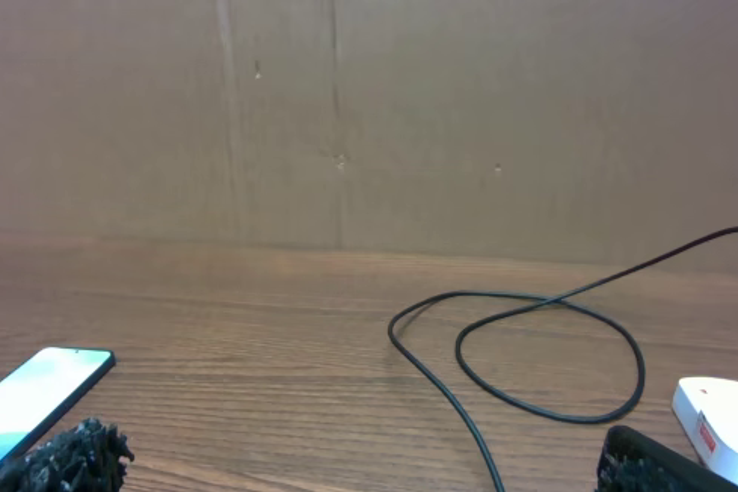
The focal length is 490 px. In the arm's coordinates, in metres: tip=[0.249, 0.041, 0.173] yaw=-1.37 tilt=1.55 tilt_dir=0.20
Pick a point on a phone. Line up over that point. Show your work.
Phone: pixel (8, 420)
Where the gripper would land: below the picture
Gap right in the picture ≈ -0.270 m
Gap up in the picture ≈ 0.205 m
Picture right, in the arm's axes = (cos(yaw), sin(yaw)) = (cos(-1.37), sin(-1.37)) = (0.199, -0.980)
Picture up, in the arm's axes = (-sin(yaw), cos(yaw)) = (0.980, 0.199)
Move = gap right · picture right + gap up · picture up = -0.270 · (0.199, -0.980) + 0.205 · (0.980, 0.199) = (0.147, 0.305) m
Goal = tip + move = (0.249, 0.041) + (0.147, 0.305) = (0.396, 0.346) m
Distance to move = √(0.147² + 0.305²) = 0.339 m
Already lined up (within 0.02 m)? 0.339 ≥ 0.02, so no
